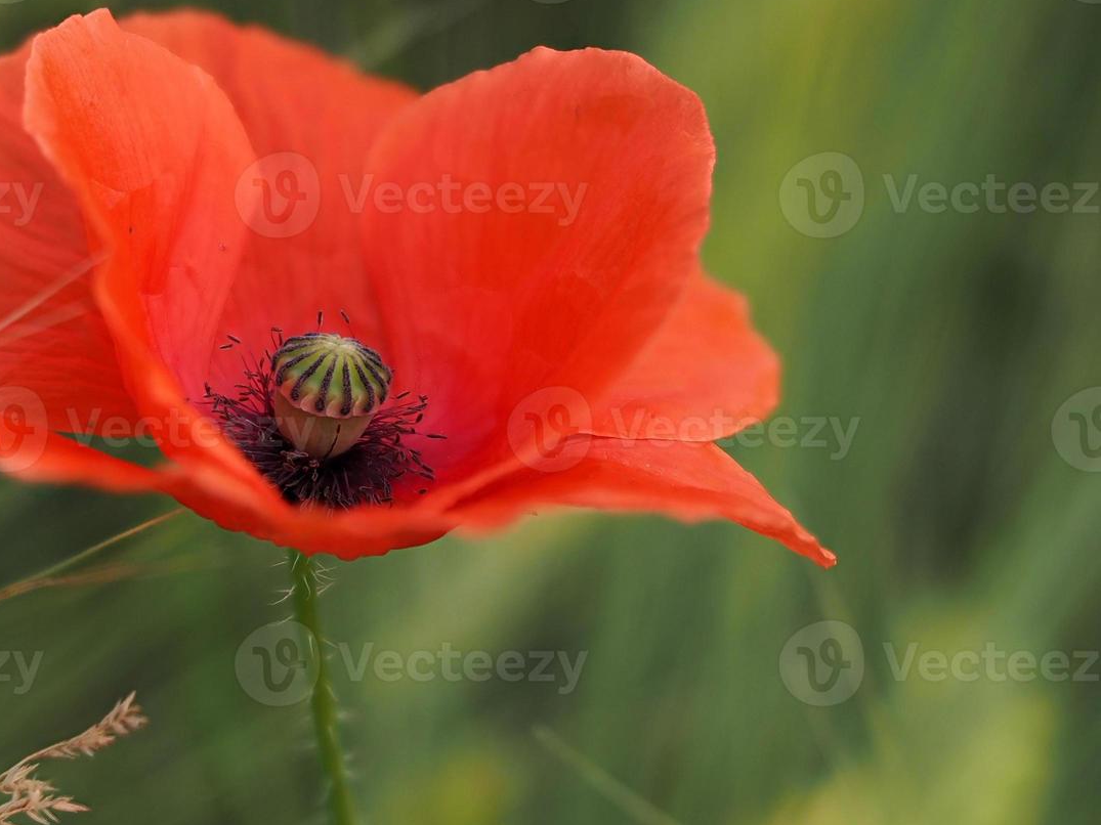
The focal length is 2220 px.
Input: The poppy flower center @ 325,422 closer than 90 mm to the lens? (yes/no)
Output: no
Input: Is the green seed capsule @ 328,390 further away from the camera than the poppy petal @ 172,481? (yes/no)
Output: yes
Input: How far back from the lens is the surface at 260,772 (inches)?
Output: 9.2 in
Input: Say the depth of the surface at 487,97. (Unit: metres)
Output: 0.181 m
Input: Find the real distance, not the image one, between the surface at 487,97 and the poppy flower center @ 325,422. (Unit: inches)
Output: 1.2 in
